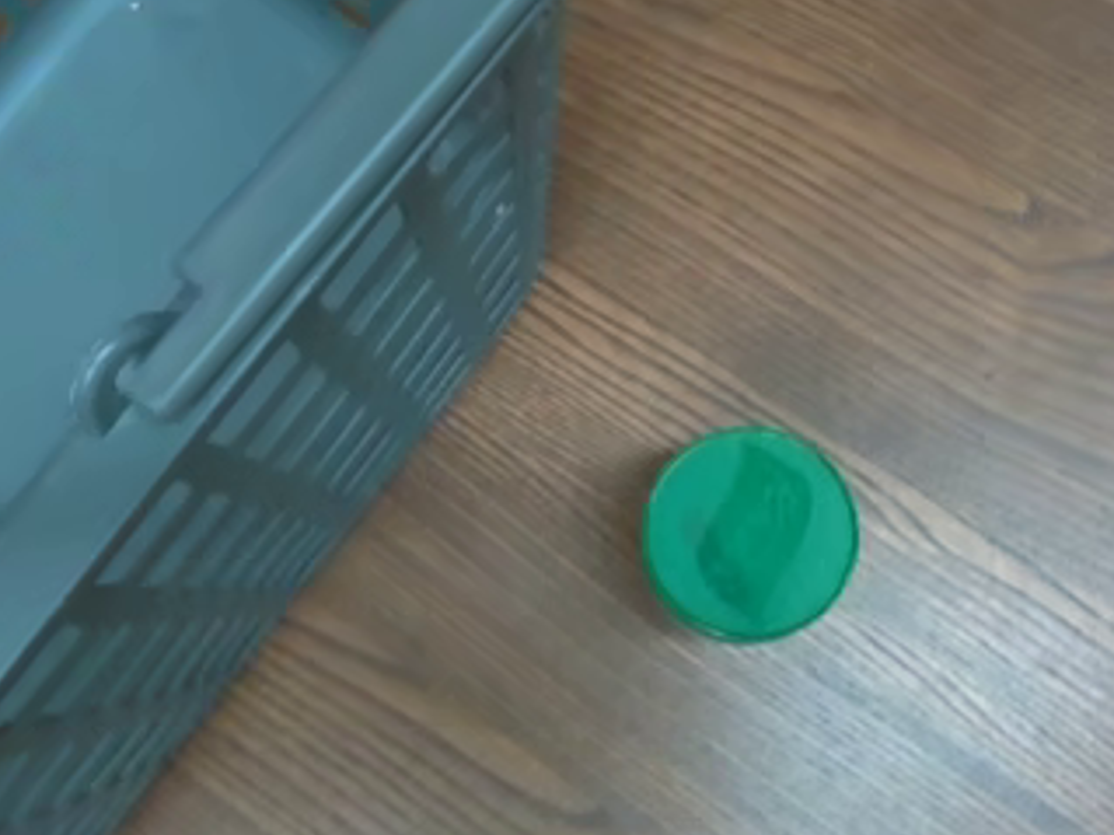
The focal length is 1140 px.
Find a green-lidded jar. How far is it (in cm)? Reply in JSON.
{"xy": [752, 508], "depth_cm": 34.8}
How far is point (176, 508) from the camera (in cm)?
23.6
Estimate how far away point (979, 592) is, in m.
0.417
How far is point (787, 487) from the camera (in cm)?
34.8
